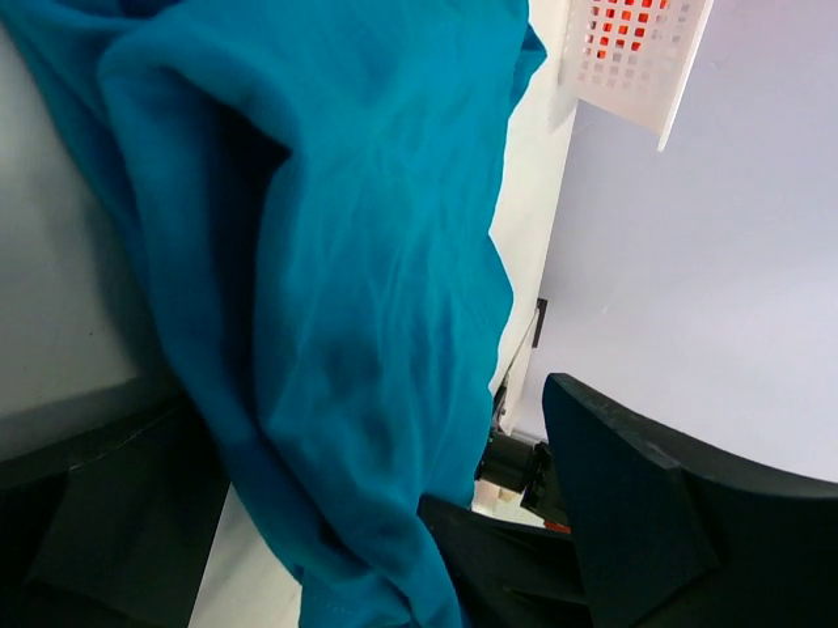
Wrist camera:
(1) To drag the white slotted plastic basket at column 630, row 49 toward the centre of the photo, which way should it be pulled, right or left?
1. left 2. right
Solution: 1
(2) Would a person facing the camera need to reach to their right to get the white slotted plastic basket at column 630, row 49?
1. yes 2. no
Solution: 2
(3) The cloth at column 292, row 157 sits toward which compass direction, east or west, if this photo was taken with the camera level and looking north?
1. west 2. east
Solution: 1
